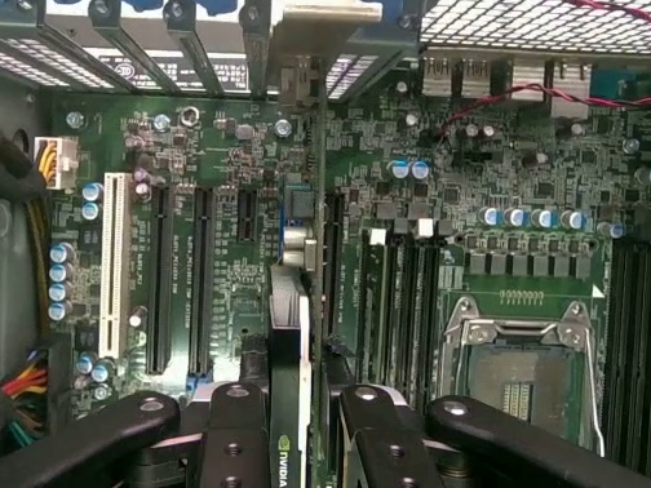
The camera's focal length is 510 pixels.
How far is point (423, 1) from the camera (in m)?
0.136
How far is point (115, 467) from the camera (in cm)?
8.9
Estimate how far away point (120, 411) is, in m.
0.096
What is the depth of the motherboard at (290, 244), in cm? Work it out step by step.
True size ≈ 27.6 cm
Endpoints: (53, 228), (618, 267)
Apparent size = √((618 − 53)² + (267 − 228)²) = 566 px
Distance from the camera = focal length × true size ÷ apparent size = 510 × 27.6 ÷ 566 = 24.9 cm
